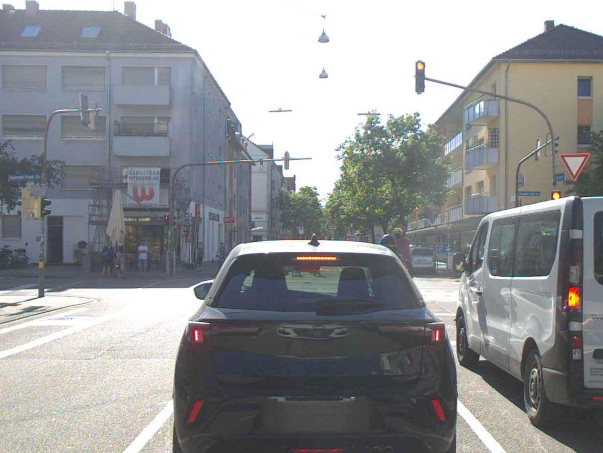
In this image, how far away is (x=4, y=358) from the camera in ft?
35.9

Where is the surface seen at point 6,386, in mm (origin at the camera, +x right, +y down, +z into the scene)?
(-3204, 1660, 8665)

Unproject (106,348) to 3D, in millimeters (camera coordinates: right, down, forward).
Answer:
(-2940, 1751, 12014)

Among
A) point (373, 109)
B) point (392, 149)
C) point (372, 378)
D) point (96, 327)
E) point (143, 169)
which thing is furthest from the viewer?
point (373, 109)

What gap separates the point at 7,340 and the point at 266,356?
31.8ft

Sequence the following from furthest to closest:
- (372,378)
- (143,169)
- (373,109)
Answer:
(373,109)
(143,169)
(372,378)

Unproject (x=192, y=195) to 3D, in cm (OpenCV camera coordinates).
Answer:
(-654, -180, 4779)

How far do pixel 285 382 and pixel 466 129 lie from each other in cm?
5624

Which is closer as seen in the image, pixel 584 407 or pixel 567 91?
pixel 584 407

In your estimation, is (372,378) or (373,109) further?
(373,109)

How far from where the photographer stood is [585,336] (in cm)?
605

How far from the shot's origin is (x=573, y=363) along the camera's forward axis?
20.3 feet

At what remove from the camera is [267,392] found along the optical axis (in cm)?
444

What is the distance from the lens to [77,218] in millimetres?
47481

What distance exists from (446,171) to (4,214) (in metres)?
36.8

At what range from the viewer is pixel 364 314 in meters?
4.58

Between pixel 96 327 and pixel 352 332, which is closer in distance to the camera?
pixel 352 332

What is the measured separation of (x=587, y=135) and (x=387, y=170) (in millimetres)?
12926

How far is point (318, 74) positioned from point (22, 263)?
2245 centimetres

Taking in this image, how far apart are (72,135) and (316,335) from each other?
45539 mm

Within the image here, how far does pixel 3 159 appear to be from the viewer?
39.2 m

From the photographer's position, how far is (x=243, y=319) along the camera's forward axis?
14.9 ft

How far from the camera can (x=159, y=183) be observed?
4473cm
